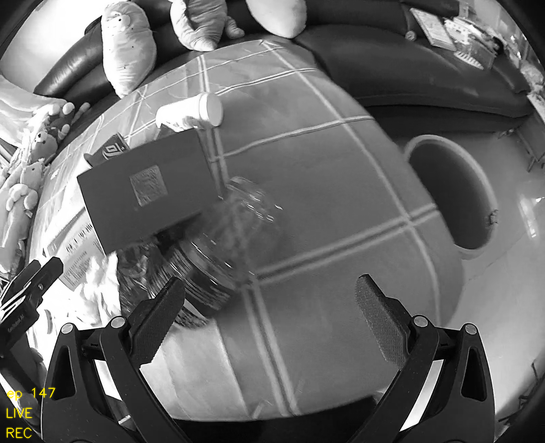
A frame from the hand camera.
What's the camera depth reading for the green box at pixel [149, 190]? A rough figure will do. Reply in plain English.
121 mm from the camera.
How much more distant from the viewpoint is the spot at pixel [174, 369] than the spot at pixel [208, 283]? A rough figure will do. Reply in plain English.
Just about 20 mm.
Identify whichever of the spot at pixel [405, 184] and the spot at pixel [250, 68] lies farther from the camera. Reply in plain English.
My answer is the spot at pixel [250, 68].
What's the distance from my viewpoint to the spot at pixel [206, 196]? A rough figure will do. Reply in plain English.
142 mm, roughly.
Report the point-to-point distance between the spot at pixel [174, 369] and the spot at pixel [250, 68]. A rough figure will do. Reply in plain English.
Around 492 mm, point to point.
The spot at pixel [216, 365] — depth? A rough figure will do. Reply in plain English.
About 154 mm.
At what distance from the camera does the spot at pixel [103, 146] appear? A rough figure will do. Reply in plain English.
It's 230 mm away.
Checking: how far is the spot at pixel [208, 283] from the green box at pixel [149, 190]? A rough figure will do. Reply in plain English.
Close to 74 mm.
